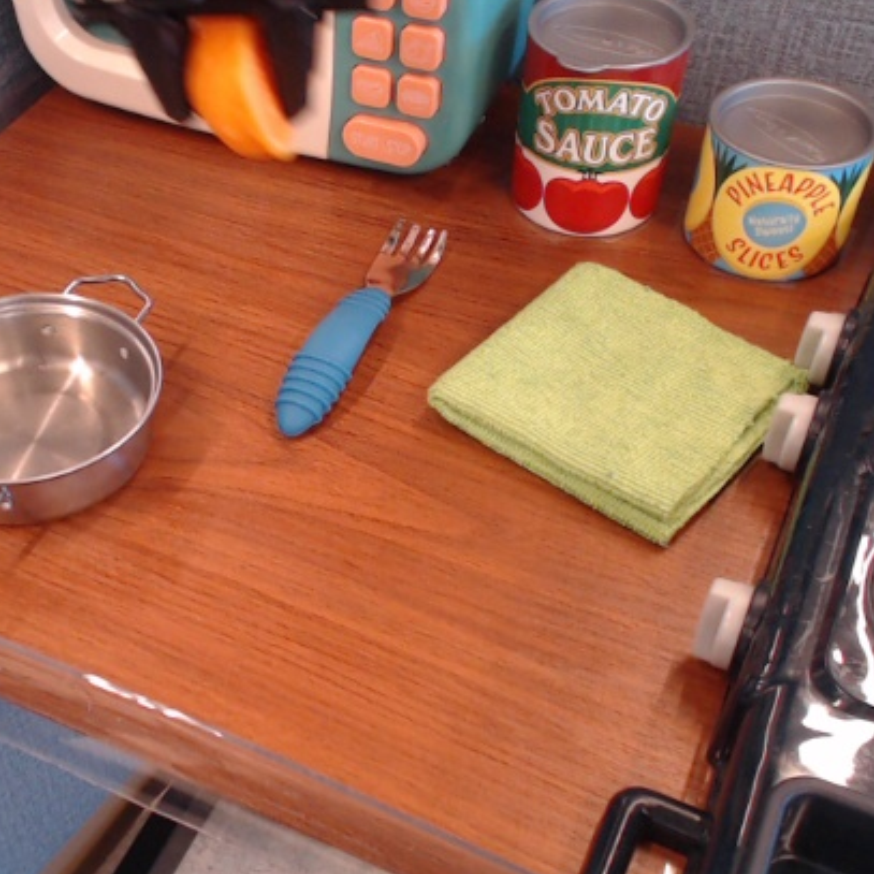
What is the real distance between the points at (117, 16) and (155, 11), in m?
0.021
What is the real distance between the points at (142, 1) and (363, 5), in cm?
7.3
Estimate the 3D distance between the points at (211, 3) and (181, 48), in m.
0.029
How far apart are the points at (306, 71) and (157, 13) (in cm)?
5.3
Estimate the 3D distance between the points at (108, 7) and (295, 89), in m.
0.069
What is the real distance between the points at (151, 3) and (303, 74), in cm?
5.6
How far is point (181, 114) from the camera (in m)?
0.467
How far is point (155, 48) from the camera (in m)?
0.442
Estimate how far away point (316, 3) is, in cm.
43.1
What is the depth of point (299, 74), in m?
0.444
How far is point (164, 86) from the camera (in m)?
0.456
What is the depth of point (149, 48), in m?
0.442
